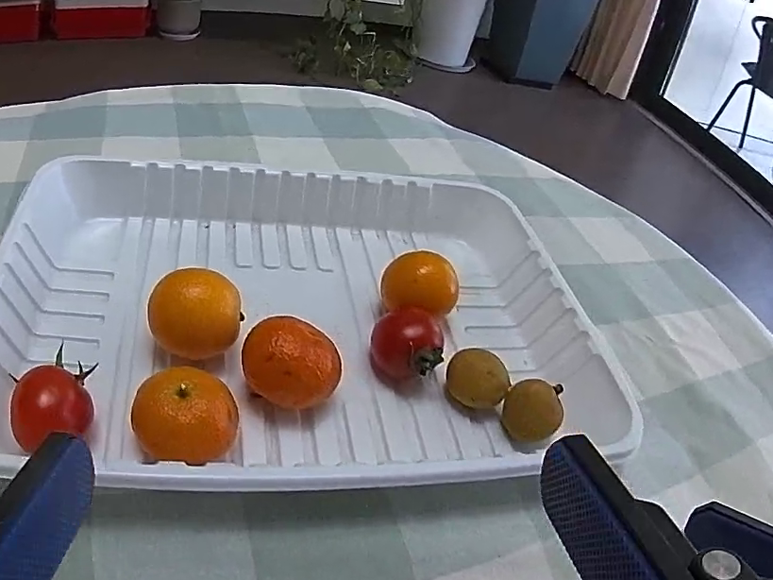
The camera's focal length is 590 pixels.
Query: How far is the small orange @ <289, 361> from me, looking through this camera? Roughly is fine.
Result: roughly 22 centimetres
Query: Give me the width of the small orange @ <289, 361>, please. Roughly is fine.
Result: roughly 4 centimetres
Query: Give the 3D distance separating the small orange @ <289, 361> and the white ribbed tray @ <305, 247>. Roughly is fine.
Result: roughly 12 centimetres
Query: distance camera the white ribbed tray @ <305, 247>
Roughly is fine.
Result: roughly 33 centimetres
